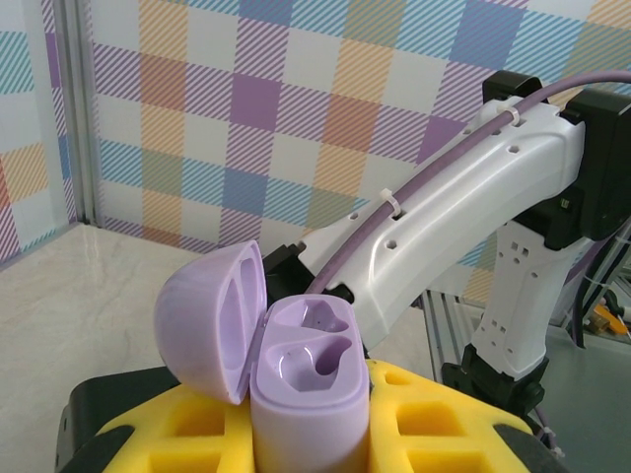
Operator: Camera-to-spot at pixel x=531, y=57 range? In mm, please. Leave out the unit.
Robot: 605
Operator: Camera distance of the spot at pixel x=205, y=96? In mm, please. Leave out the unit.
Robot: 709
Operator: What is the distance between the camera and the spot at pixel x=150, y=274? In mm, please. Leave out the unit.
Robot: 685
